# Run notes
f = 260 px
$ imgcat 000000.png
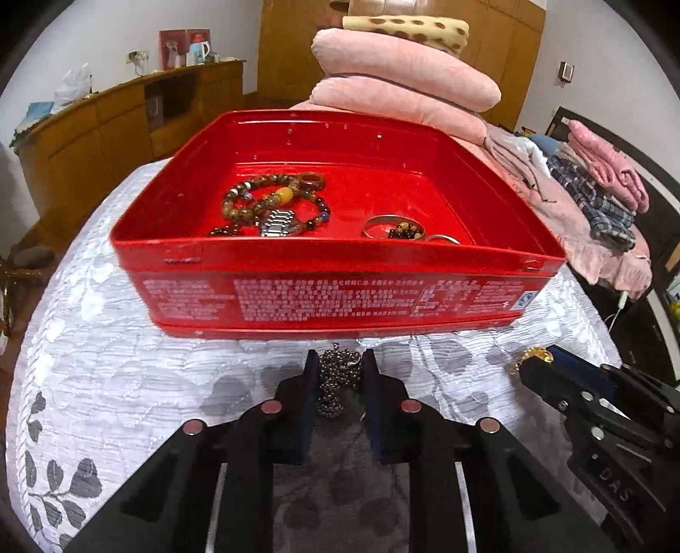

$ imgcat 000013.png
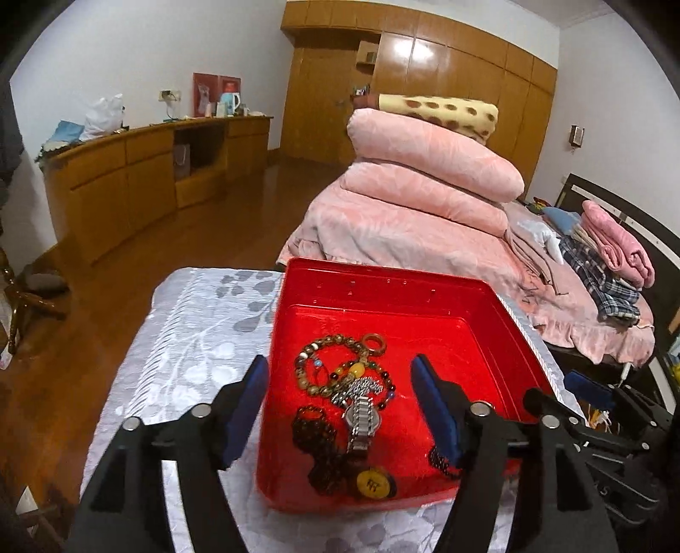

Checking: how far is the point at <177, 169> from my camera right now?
1.347 m.
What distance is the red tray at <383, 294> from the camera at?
0.301 m.
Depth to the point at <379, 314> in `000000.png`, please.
0.123 m.
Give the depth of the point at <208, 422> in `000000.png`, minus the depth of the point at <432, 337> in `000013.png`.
-0.203 m.
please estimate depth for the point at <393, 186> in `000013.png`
0.796 m.
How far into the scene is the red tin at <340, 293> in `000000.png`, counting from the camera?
0.108 m.
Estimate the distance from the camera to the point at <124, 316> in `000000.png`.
0.124 m.
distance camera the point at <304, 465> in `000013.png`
0.163 m.
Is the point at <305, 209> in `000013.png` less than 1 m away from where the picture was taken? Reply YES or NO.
NO.
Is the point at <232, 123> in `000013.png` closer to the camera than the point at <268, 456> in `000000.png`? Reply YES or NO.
NO.
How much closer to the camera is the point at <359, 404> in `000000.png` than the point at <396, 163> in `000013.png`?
0.672 m.
